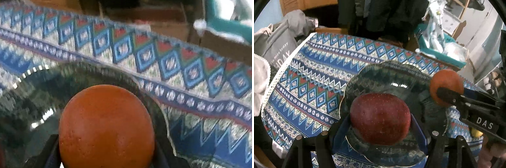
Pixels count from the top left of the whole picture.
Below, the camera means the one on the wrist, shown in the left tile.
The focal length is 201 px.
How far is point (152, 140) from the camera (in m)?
0.100
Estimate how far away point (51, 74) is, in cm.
26.1
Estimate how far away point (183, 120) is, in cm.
23.1
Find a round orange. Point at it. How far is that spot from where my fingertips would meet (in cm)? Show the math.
Where the fingertips would meet: pixel (108, 144), depth ~ 12.9 cm
Round orange: pixel (106, 139), depth ~ 9.1 cm
Forward = object depth - fingertip depth = 9.1 - 12.9 = -3.8 cm
Right of the fingertips ~ -0.1 cm
Down from the fingertips ~ -1.3 cm
Total distance = sqrt(forward**2 + right**2 + down**2) = sqrt((-3.8)**2 + (-0.1)**2 + (-1.3)**2) = 4.0 cm
